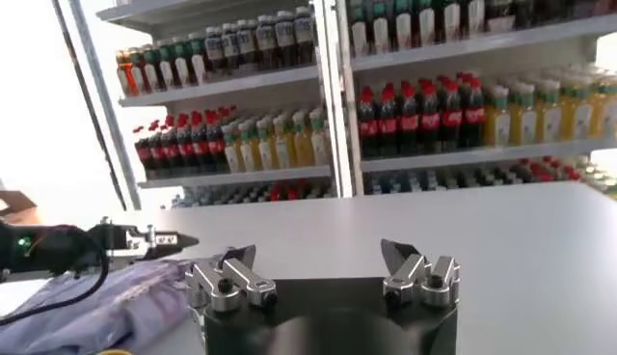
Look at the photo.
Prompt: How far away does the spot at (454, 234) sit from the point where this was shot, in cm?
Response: Roughly 48.8 centimeters.

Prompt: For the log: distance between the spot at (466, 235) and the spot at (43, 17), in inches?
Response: I get 101.5 inches.

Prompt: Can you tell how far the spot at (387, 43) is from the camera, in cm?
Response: 107.6 centimeters or so.

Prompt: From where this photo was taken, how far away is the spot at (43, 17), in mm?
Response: 1920 millimeters from the camera.

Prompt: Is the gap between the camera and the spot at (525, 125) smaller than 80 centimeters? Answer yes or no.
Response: no

